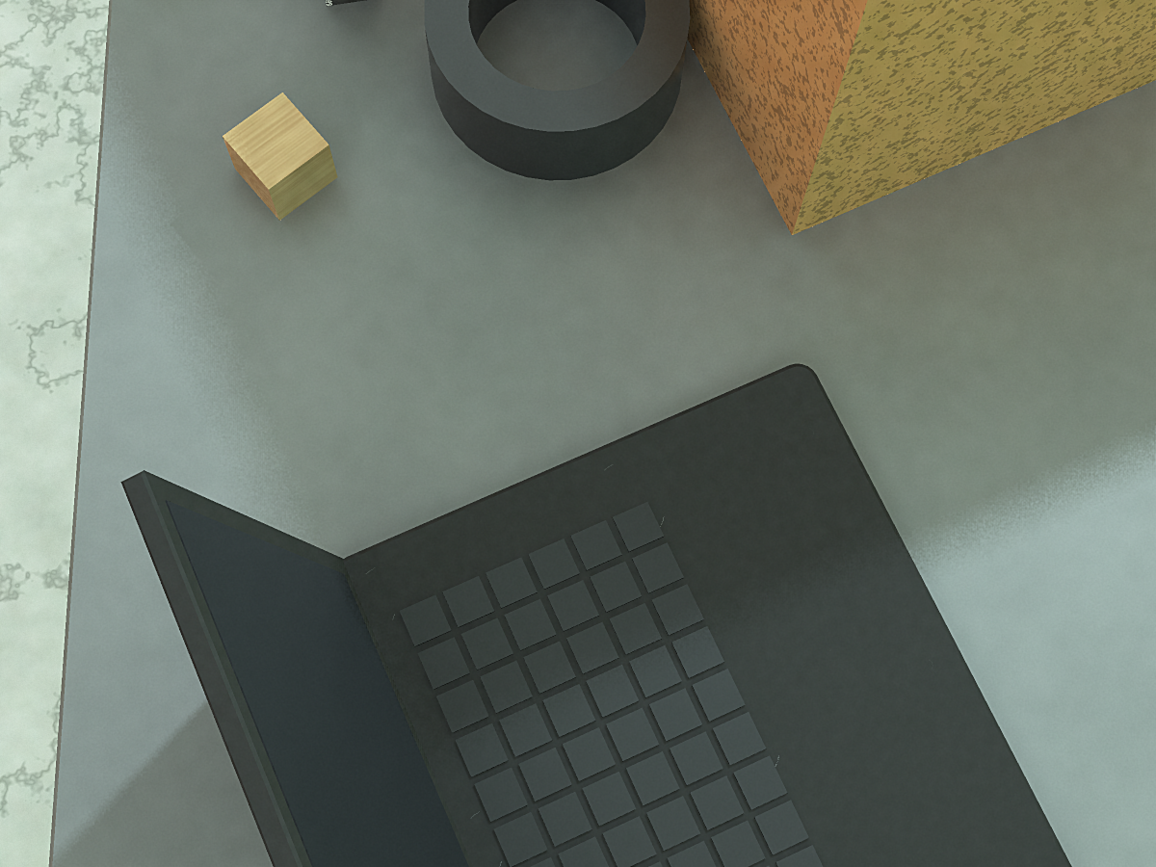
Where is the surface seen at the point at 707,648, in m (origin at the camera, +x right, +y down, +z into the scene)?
(0.052, 0.087, 0.723)

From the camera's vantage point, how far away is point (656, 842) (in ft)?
2.303

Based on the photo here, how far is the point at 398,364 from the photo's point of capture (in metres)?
0.770

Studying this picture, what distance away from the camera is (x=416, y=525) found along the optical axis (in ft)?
2.460

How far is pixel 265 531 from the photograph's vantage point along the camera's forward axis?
64.2cm

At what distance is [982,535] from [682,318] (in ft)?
0.515

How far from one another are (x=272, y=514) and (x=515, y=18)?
25.4 cm

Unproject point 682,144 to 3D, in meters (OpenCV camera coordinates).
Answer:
(0.047, -0.129, 0.803)

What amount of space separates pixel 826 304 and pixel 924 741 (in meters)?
0.193

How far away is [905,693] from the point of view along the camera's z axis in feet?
2.363

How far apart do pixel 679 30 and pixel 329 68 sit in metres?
0.162

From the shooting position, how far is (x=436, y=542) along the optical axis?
28.96 inches

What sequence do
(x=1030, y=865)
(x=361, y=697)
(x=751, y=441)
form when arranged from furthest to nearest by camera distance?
1. (x=751, y=441)
2. (x=1030, y=865)
3. (x=361, y=697)

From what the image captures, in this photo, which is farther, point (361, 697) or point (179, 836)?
point (179, 836)

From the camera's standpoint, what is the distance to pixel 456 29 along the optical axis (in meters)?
0.764

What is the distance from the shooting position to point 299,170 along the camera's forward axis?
76.4 centimetres

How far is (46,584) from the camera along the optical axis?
1.571m

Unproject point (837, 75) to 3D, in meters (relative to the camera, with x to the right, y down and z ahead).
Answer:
(0.095, -0.131, 0.656)

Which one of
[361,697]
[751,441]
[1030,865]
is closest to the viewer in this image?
[361,697]

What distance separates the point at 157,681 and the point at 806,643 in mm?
264

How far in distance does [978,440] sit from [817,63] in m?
0.188

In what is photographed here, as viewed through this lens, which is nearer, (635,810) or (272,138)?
(635,810)

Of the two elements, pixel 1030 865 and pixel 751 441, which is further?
pixel 751 441
